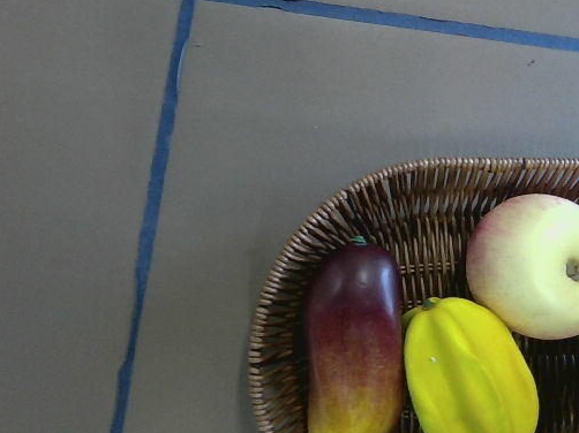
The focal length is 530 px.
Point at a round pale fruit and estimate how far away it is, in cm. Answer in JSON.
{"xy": [540, 256], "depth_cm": 28.0}
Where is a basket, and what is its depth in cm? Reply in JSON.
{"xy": [420, 209], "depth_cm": 32.9}
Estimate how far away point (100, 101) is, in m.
0.356
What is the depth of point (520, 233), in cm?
28.9
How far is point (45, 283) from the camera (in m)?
0.342
